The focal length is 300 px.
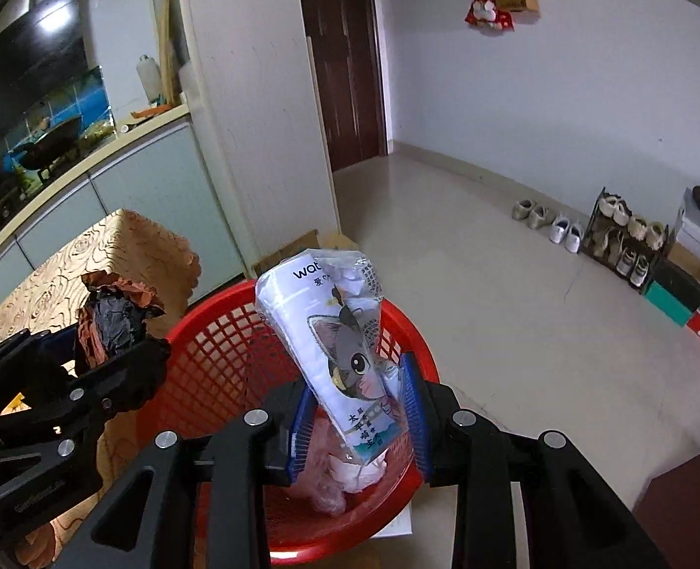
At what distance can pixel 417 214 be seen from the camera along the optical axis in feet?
4.867

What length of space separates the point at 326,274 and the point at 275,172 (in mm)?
800

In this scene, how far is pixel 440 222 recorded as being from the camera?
141.3cm

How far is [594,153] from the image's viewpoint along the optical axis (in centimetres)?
100.0

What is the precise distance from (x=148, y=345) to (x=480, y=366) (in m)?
0.923

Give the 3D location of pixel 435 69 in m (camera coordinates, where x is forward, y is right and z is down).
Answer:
(1.443, 0.500, -1.296)

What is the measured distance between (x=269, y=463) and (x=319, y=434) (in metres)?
0.240

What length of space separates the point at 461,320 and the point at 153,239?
942 millimetres

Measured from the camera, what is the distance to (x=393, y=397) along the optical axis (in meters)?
0.108

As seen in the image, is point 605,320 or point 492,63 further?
point 492,63

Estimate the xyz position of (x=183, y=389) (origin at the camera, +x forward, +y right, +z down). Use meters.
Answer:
(0.205, -0.133, 0.083)

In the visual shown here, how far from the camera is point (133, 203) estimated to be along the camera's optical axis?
0.793 m

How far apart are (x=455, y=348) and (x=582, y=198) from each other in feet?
3.638

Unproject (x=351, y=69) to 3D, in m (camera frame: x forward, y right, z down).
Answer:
(1.601, -0.003, -1.379)

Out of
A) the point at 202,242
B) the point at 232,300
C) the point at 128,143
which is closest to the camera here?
the point at 232,300

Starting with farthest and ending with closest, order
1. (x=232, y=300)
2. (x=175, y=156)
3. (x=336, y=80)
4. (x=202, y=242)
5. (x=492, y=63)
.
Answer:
(x=336, y=80), (x=492, y=63), (x=202, y=242), (x=175, y=156), (x=232, y=300)

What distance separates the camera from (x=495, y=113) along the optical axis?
1.343 metres

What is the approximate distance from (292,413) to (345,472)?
0.726 ft

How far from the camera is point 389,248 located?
1320 millimetres

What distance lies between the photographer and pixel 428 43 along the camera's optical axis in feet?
4.417

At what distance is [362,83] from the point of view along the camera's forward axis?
5.584 ft

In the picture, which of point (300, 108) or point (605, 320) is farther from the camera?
point (605, 320)

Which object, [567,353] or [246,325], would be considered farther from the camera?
[567,353]
